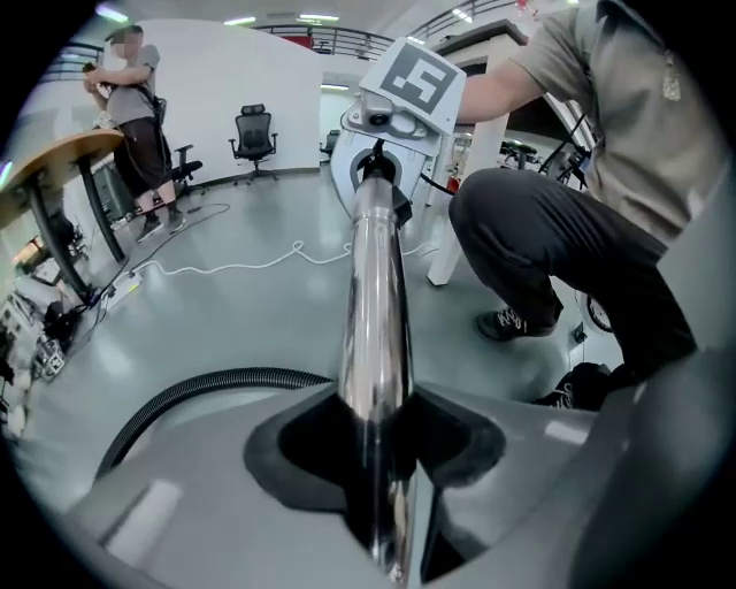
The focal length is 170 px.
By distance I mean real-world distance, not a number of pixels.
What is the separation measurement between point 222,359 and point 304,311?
231mm

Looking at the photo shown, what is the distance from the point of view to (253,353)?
33.7 centimetres

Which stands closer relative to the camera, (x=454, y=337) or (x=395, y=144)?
(x=395, y=144)

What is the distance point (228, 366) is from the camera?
30.4 cm

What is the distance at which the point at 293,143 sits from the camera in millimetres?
2151

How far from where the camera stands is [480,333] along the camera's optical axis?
44.3 centimetres

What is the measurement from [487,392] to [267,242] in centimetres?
92.3

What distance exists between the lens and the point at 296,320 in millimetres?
417

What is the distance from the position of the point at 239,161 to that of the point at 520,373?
3.827 m

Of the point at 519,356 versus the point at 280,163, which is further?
the point at 280,163

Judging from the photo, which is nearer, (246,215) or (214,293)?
(214,293)

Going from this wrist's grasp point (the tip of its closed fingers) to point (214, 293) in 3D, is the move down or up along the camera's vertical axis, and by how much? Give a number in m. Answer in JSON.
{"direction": "up", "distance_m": 0.063}

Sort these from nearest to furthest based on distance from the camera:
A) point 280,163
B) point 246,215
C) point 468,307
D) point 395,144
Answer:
point 395,144, point 468,307, point 246,215, point 280,163

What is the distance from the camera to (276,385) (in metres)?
0.273

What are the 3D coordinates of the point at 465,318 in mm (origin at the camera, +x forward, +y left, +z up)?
(478, -280, -63)

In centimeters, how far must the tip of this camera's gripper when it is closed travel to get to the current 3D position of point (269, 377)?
27.2

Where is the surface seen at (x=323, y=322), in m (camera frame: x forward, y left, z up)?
(0.422, 0.117, -0.065)

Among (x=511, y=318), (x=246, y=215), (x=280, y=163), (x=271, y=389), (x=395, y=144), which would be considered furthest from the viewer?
(x=280, y=163)

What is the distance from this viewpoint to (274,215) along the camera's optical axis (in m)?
0.915

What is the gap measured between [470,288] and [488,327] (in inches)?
8.25

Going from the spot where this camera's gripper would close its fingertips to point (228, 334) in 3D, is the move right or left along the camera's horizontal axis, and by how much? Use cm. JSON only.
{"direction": "left", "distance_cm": 36.3}

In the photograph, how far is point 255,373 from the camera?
276mm

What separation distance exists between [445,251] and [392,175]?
1.207 ft

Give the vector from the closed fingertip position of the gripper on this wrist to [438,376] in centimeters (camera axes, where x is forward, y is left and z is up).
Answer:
(23.6, -14.0, -12.1)

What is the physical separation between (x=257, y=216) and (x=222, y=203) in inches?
30.74

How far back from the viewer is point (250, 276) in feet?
1.677

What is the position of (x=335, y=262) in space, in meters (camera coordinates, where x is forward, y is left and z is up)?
(0.608, 0.127, 0.122)
